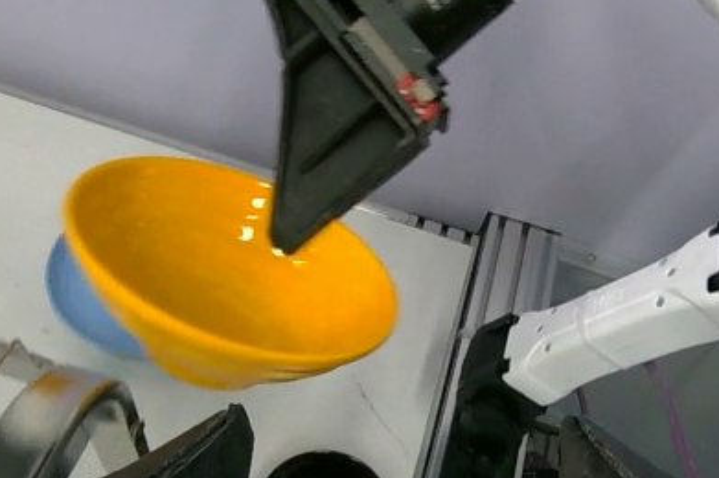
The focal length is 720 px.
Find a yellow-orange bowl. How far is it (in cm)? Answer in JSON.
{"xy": [166, 234], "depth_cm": 29.7}
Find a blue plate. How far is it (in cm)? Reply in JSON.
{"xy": [76, 304], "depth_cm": 67.7}
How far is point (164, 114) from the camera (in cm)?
85.2
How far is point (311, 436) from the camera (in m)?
0.679
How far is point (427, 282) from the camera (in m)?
0.805
